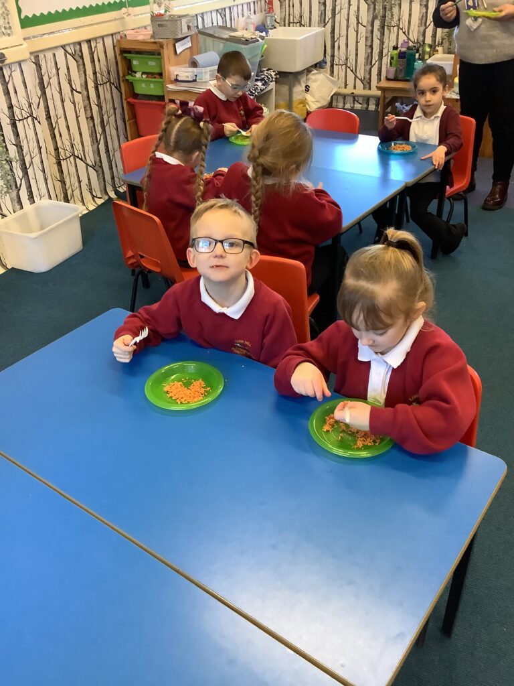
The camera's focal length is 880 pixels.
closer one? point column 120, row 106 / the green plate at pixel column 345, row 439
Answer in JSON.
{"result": "green plate at pixel column 345, row 439"}
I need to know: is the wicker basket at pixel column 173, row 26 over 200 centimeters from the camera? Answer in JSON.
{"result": true}
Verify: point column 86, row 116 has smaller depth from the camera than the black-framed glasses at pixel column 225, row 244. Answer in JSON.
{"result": false}
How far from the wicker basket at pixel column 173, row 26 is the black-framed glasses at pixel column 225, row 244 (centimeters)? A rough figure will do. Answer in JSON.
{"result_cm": 286}
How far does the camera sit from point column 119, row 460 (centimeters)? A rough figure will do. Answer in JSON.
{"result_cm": 174}
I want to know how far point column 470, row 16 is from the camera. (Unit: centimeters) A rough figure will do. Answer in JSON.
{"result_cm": 384}
